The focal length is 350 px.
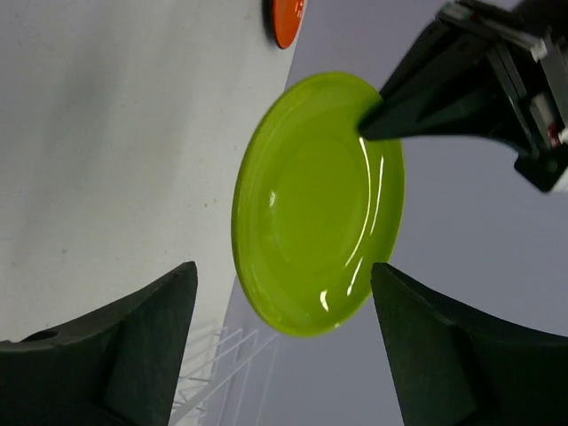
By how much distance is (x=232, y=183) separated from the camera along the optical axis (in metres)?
0.56

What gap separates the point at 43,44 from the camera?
0.21 meters

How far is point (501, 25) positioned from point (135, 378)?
0.736ft

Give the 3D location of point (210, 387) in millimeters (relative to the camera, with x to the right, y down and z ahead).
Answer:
(-76, 168, 339)

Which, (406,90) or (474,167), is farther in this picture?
(474,167)

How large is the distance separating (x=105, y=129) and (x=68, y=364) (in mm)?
259

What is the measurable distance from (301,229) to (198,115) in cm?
26.0

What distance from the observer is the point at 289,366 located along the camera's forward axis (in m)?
0.64

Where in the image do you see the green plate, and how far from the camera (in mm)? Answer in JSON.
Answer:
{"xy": [311, 203], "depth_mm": 216}

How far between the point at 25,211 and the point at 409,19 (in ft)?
2.37

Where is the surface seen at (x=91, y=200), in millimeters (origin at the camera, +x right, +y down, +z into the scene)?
(-159, -12, 280)

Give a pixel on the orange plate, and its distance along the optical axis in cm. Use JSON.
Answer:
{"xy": [288, 22], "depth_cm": 58.5}

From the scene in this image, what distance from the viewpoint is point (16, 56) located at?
0.656ft

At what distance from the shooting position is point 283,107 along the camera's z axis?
6.64 inches

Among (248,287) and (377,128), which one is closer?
(248,287)

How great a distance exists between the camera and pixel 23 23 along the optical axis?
0.20m

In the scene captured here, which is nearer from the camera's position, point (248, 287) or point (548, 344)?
point (548, 344)

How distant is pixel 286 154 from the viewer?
189 mm

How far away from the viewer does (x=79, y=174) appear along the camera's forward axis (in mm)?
262
